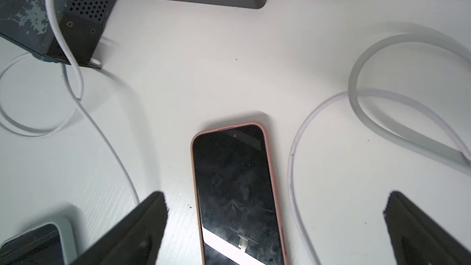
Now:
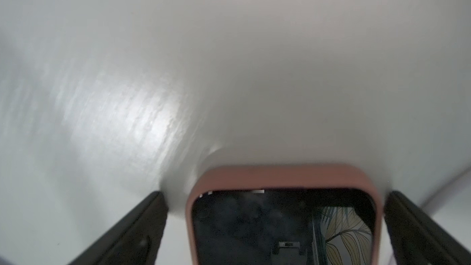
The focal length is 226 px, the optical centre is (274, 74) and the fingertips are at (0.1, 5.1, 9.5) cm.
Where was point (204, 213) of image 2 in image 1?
[197, 146]
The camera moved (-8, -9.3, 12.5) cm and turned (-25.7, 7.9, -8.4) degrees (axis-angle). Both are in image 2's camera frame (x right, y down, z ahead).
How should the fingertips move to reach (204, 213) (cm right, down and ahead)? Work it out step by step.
Same point in image 1: (197, 146)
Lens distortion: small
With the camera's turn undone = (197, 146) rotated by (25.7, -7.9, 8.4) degrees = (160, 29)
Disparity in y = 29 − 213 = -184 px
Pixels from centre = 29 − 74 = -45 px
Depth = (focal length × move down − pixels from centre × move ahead) ÷ disparity = (226 × (-9.3) − (-45) × 12.5) ÷ (-184) = (-2101.8 − (-562.5)) ÷ (-184) = -1539.3 ÷ (-184) = 8.4 cm
Right of the camera ≈ -2.6 cm
Down from the camera ≈ 4.8 cm
Offset = (right, down, depth) − fingertips = (-2.6, 4.8, 8.4) − (0.1, 5.1, 9.5) = (-2.7, -0.3, -1.1) cm
Is that point where the fingertips would close? maybe
